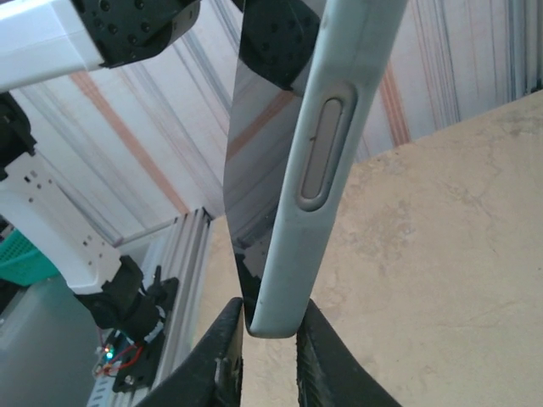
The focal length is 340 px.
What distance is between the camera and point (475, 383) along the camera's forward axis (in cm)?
31.0

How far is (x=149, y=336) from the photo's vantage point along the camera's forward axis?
1.742 ft

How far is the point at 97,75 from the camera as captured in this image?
63.1 centimetres

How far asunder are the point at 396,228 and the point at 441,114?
1.068 ft

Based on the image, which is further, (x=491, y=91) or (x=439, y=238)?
(x=491, y=91)

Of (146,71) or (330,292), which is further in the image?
(146,71)

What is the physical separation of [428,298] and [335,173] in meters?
0.39

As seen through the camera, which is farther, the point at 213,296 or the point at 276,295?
the point at 213,296

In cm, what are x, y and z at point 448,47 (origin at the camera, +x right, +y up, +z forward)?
(32.5, 27.9, 60.1)

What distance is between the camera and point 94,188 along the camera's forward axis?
0.78 metres

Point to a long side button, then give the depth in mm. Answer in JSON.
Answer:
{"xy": [320, 153], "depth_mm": 62}

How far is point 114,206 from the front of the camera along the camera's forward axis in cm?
81.1

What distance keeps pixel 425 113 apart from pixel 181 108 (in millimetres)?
492

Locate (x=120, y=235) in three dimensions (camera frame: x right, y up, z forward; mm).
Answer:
(-386, -88, 866)

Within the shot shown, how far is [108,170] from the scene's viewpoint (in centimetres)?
74.9

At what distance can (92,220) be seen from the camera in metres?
0.84

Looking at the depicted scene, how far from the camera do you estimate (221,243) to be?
2.182 feet

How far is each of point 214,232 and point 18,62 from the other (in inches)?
19.41

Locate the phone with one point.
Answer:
(259, 126)
